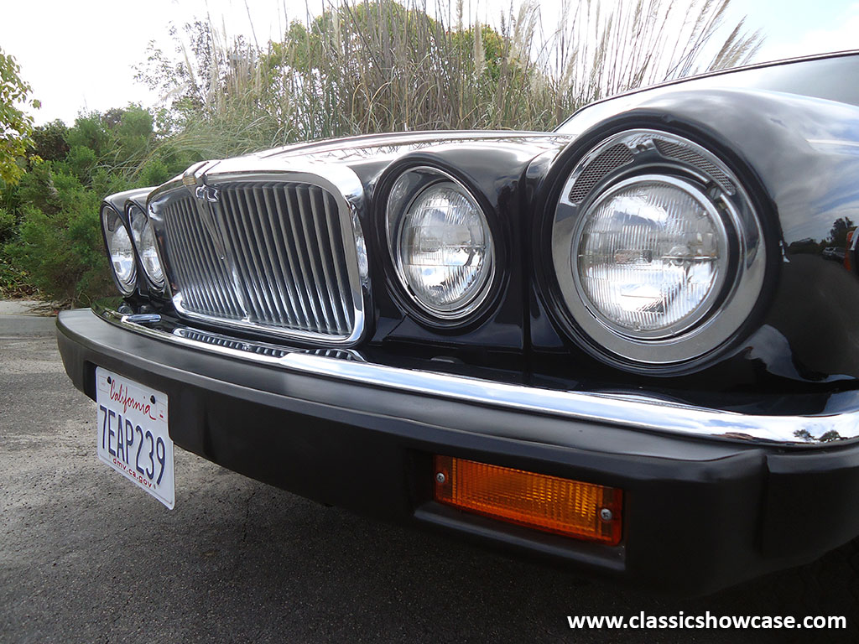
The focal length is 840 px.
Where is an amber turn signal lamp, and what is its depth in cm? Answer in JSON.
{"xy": [531, 499], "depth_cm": 76.7}
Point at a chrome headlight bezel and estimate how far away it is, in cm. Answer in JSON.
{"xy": [717, 203], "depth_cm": 74.6}
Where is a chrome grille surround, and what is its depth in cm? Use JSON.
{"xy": [266, 250], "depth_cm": 115.6}
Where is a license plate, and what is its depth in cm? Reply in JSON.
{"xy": [135, 433], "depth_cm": 113.2}
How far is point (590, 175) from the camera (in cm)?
80.2
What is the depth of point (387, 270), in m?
0.973
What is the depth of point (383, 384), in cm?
84.9
